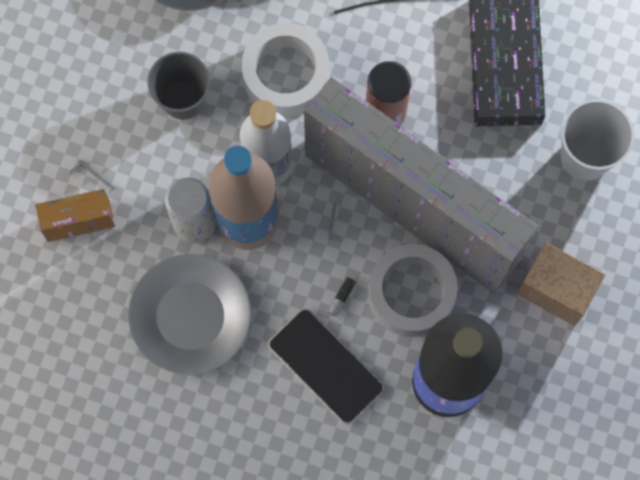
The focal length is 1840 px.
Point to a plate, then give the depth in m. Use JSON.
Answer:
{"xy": [189, 314], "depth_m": 2.261}

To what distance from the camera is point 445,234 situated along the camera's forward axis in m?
2.171

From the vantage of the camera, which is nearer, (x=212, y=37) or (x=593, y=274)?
(x=593, y=274)

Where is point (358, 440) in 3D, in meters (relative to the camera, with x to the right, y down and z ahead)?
(0.047, 0.244, 2.233)

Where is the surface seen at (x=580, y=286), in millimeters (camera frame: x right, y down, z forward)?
(311, 56, 2195)

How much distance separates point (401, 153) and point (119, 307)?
42.1 centimetres

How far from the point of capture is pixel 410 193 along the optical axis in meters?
2.112

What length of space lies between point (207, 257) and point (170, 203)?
5.03 inches

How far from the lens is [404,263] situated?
2268 mm

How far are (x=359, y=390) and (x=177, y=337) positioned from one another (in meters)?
0.233

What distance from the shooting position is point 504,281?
2.268 m

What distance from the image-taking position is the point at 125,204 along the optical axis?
2294 mm

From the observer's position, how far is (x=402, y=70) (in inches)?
86.30

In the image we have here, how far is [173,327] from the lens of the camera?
88.88 inches

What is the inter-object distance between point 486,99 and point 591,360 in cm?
34.7

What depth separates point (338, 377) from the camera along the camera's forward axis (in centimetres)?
224.0
